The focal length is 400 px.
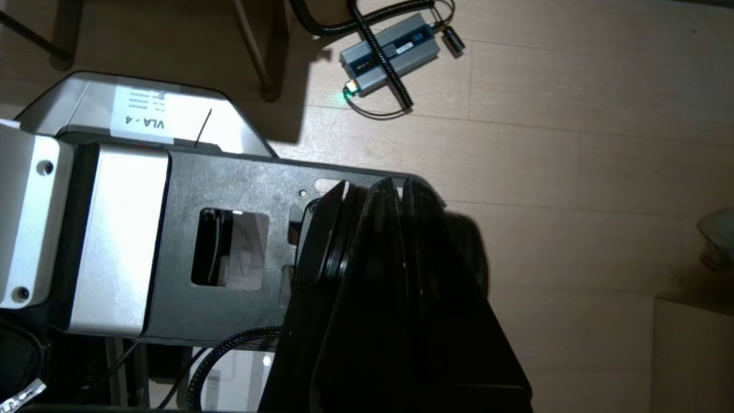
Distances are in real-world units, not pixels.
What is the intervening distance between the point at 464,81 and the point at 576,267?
541mm

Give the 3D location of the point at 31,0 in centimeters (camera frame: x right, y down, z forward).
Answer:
(-79.7, -48.9, 94.5)

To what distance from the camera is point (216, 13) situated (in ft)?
3.186

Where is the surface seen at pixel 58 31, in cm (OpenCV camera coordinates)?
(-73.0, -41.4, 94.0)

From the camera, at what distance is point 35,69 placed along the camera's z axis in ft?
3.095

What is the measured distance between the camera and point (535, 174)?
1013 mm

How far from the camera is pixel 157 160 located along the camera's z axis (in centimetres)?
31.0

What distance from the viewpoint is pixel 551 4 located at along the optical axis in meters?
1.025

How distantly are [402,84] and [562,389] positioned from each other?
0.835m

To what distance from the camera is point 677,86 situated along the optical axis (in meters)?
1.039

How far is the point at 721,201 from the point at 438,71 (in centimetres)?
79.7

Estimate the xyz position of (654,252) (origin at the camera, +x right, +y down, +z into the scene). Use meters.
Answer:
(0.725, 0.115, 1.014)

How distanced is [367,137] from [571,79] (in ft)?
1.782

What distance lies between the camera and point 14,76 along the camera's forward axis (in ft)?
3.081

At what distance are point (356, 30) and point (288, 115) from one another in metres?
0.268

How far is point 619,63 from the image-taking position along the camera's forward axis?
1.030 meters

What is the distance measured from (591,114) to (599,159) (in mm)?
116

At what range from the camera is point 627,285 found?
3.308ft
